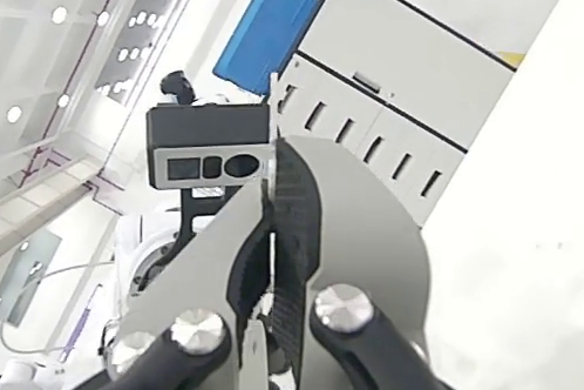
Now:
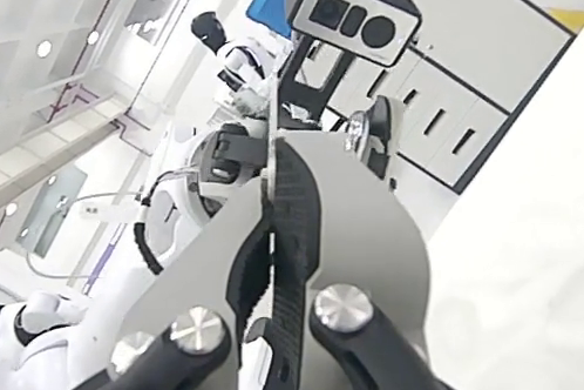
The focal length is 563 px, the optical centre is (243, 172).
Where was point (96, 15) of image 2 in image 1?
[66, 79]
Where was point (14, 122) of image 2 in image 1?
out of view
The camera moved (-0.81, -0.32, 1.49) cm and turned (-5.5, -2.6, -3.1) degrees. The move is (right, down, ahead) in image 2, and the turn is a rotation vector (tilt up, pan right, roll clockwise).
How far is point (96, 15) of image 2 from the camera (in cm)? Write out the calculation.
In image 1: (66, 79)
Lens distortion: small
With the camera's turn undone = (66, 79) rotated by (5.5, 2.6, 3.1) degrees = (97, 15)
Disparity in x = 97 - 96 = 1 px, too small to triangulate
Estimated depth ≈ 642.6 cm
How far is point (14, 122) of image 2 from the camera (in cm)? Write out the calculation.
In image 1: out of view, so can't triangulate
Estimated depth ≈ 621.5 cm
